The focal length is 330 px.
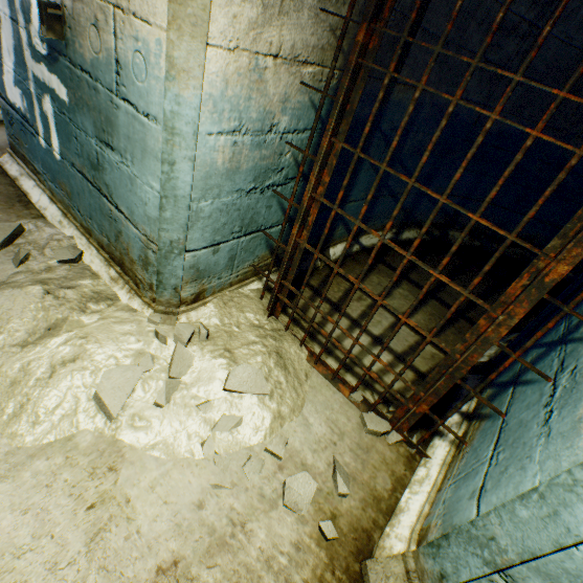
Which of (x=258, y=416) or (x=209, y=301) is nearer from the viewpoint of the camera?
(x=258, y=416)

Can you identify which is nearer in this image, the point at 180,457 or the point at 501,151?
the point at 180,457

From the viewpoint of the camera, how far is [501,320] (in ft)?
4.70

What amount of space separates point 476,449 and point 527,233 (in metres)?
4.00

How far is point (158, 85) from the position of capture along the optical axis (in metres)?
1.33

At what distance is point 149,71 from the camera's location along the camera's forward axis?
52.1 inches

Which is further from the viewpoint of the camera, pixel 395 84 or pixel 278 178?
pixel 395 84

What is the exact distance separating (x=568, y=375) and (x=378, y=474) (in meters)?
1.07

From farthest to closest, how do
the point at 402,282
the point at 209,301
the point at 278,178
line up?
the point at 402,282 > the point at 209,301 > the point at 278,178

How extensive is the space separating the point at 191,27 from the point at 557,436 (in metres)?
1.87

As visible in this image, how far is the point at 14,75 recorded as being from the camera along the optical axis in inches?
89.3

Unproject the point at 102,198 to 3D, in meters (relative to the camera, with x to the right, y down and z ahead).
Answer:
(-1.16, -0.57, 2.04)

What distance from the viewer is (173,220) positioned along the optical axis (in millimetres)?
1684

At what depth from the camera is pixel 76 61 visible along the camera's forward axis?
5.44 ft

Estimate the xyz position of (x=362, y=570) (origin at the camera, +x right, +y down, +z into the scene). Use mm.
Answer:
(318, 1245, 1543)

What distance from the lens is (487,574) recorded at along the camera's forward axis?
1.13 meters

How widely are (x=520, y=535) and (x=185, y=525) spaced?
126 cm

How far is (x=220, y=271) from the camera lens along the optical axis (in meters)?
2.18

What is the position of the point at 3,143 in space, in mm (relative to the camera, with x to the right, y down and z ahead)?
(-2825, -1454, 3257)

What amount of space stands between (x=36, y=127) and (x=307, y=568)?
3.13m

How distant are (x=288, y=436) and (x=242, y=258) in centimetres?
115

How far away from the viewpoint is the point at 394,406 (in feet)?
7.09

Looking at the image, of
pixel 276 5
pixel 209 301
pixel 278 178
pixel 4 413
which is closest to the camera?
pixel 276 5
